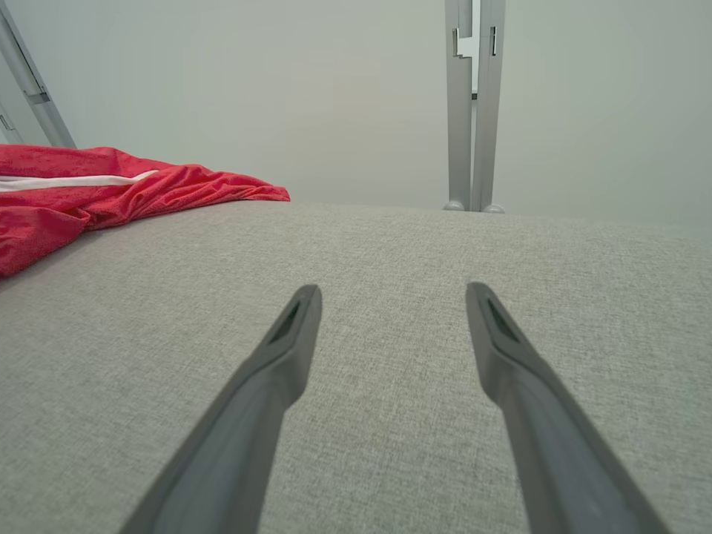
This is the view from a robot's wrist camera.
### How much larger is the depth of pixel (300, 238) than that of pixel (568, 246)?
6.1 cm

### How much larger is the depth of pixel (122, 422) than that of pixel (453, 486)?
4.9 cm

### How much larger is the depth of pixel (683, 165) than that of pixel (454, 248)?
19.3 cm

